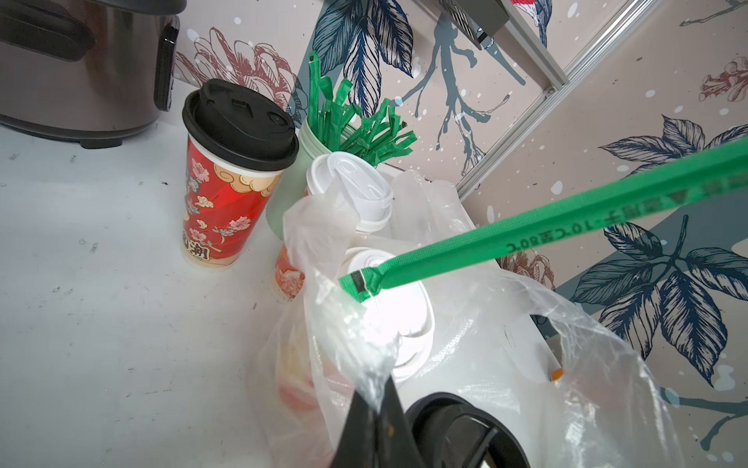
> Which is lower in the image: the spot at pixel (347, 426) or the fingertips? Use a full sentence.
In the image, the spot at pixel (347, 426) appears lower than the fingertips.
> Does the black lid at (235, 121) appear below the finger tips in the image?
No.
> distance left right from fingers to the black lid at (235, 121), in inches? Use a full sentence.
With respect to the gripper tips, the lateral displacement of the black lid at (235, 121) is 4.0 in left.
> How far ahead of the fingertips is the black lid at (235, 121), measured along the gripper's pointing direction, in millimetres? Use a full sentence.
Moving straight along its axis, the tool tip reaches the level of the black lid at (235, 121) after 144 mm.
